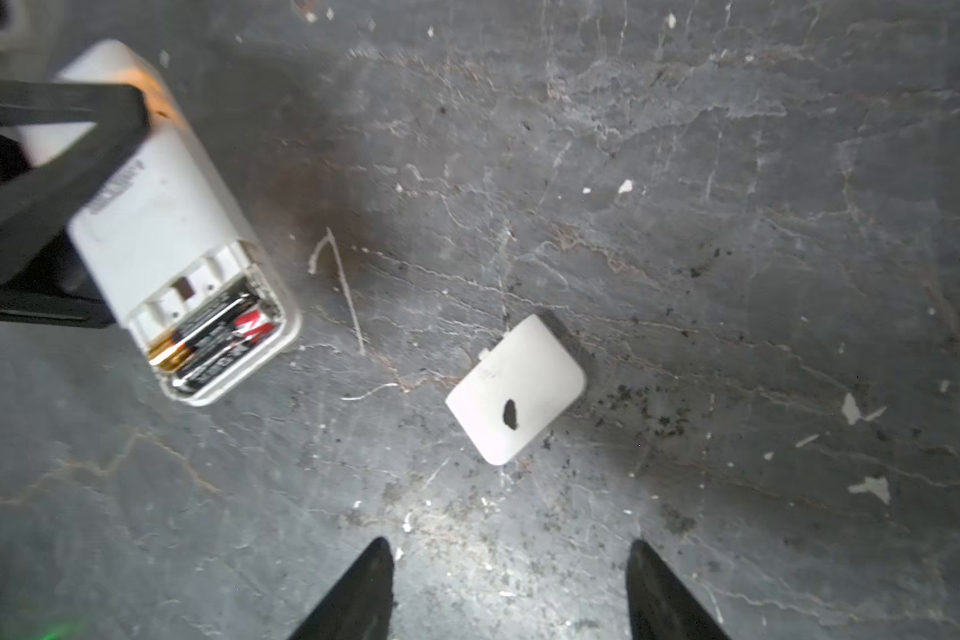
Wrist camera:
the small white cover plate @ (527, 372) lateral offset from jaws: right 0.9 cm
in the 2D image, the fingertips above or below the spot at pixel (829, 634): above
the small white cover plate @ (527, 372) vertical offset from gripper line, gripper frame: up 0.8 cm
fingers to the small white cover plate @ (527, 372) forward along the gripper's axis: 6.9 cm
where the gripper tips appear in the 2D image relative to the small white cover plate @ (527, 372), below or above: below
